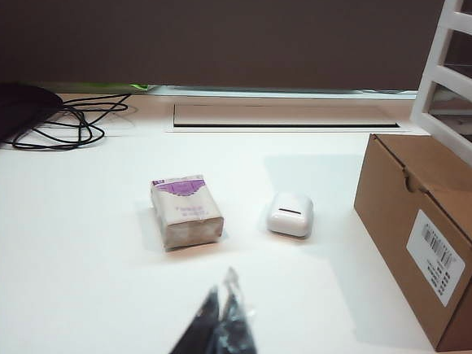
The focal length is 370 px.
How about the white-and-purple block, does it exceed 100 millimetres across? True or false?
False
